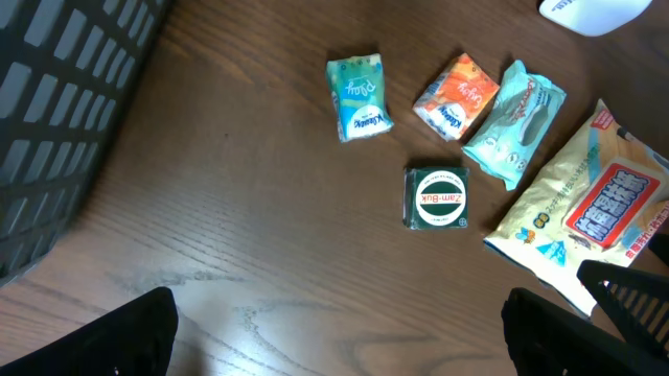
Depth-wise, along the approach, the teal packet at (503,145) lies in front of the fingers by 25.4 centimetres.
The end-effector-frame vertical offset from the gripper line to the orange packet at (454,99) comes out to 0.5 centimetres up.
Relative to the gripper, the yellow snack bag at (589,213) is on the right.
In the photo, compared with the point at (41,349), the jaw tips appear higher.
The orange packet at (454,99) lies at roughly 33.1 centimetres from the camera.
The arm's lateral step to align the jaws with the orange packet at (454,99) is 11.4 centimetres to the right.
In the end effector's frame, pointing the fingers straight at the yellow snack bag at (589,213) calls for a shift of 25.9 centimetres to the right and 10.3 centimetres down.
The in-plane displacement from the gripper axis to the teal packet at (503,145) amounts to 16.7 centimetres to the right and 3.8 centimetres down.
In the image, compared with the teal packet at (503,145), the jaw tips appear lower.
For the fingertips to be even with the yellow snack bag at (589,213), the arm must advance 23.0 centimetres.
